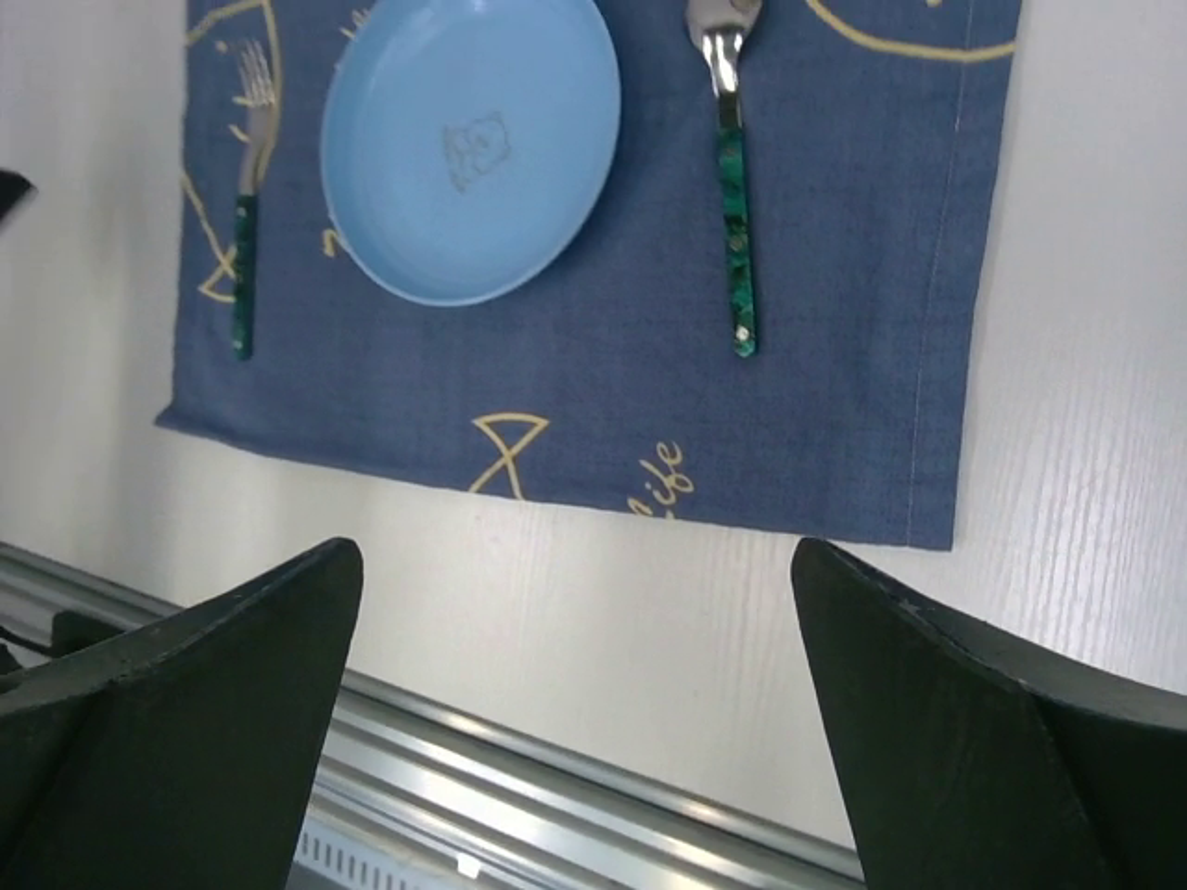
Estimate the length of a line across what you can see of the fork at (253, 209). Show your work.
Actual size ≈ 21.7 cm
Edges: (248, 359), (259, 44)
Size in pixels = √((259 − 248)² + (359 − 44)²) = 315 px
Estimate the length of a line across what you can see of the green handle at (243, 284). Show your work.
Actual size ≈ 11.4 cm
Edges: (241, 358), (247, 195)
Size in pixels = √((247 − 241)² + (358 − 195)²) = 163 px
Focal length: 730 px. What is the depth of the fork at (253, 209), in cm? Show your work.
Distance from the camera = focal length × actual size ÷ size in pixels = 730 × 21.7 ÷ 315 = 50.3 cm
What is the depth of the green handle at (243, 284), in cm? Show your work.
Distance from the camera = focal length × actual size ÷ size in pixels = 730 × 11.4 ÷ 163 = 51.1 cm
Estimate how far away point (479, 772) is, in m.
0.459
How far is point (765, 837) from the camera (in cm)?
38.8
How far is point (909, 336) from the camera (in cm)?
34.1
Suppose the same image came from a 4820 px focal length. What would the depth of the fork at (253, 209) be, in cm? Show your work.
Distance from the camera = focal length × actual size ÷ size in pixels = 4820 × 21.7 ÷ 315 = 332.0 cm
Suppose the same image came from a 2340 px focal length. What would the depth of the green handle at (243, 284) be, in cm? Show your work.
Distance from the camera = focal length × actual size ÷ size in pixels = 2340 × 11.4 ÷ 163 = 163.7 cm
